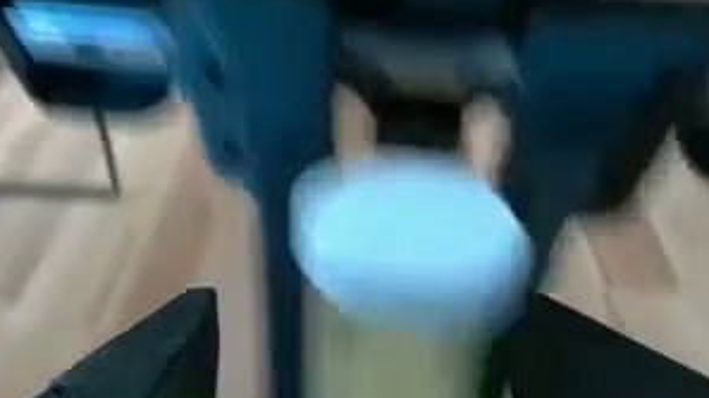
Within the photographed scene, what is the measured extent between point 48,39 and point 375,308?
0.344ft

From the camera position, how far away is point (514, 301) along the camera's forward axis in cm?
9.7

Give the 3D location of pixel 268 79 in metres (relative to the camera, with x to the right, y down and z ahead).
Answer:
(-0.015, -0.021, 0.132)

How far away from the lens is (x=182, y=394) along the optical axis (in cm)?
8.0

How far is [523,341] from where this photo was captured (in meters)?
0.10

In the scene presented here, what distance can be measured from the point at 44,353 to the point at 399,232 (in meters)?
0.33

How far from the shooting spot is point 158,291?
0.41 meters

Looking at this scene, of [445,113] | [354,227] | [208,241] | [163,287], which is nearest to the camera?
[354,227]

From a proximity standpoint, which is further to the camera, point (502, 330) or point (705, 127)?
point (705, 127)

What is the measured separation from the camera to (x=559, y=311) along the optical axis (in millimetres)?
99

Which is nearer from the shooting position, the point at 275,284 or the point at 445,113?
the point at 275,284

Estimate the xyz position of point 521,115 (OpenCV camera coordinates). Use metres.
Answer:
(0.028, -0.014, 0.135)

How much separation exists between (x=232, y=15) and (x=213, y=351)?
6.2cm

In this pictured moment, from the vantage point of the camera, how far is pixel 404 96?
0.16 meters

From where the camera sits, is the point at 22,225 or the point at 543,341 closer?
the point at 543,341

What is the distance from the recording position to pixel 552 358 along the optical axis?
0.09 m

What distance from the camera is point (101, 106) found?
0.18m

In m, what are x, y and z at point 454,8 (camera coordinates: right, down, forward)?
(0.017, -0.033, 0.136)

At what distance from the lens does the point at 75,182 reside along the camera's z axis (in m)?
0.50

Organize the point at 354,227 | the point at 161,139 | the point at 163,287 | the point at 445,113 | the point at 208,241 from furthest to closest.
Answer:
the point at 161,139, the point at 208,241, the point at 163,287, the point at 445,113, the point at 354,227

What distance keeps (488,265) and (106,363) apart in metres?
0.04

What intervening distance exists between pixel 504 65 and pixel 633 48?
21mm
